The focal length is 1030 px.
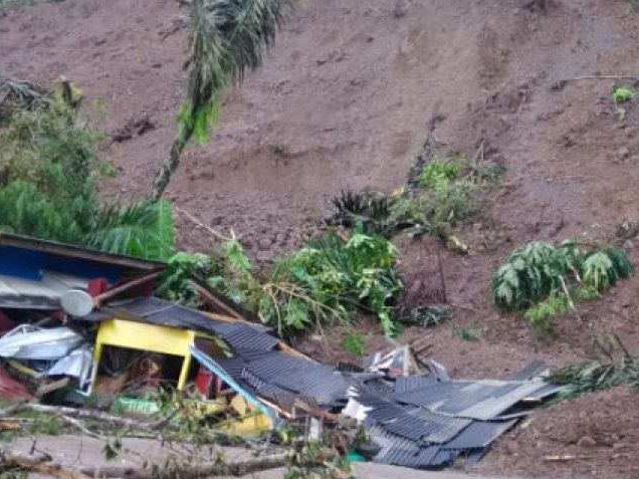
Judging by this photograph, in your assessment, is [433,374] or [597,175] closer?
[433,374]

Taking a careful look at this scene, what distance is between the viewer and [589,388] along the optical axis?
1393cm

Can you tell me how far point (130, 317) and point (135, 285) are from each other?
1.88m

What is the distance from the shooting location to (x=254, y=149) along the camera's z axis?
2981 cm

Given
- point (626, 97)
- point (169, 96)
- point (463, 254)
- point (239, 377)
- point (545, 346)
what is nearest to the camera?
point (239, 377)

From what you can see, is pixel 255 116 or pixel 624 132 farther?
pixel 255 116

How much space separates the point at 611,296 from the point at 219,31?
29.3 feet

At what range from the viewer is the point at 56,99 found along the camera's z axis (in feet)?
68.0

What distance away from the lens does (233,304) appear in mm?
17297

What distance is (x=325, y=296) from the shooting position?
1887 centimetres

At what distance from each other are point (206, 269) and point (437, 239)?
6.18 meters

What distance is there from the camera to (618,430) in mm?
12428

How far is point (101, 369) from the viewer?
1500 cm

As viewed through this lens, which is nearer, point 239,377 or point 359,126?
point 239,377

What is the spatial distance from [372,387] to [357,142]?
15651 millimetres

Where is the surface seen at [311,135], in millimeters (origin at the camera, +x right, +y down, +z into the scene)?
(-230, -3088, 30409)

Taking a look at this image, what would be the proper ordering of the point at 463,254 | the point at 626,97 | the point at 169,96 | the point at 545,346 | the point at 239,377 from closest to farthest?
the point at 239,377
the point at 545,346
the point at 463,254
the point at 626,97
the point at 169,96

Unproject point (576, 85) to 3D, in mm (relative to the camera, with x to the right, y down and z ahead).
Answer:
(6923, -4168, 28298)

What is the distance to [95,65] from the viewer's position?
35698 millimetres

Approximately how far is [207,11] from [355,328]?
21.8 ft

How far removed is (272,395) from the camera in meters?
13.6

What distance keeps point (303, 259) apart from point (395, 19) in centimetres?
1656

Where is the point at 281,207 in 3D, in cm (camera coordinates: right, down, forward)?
(-99, -84, 2687)
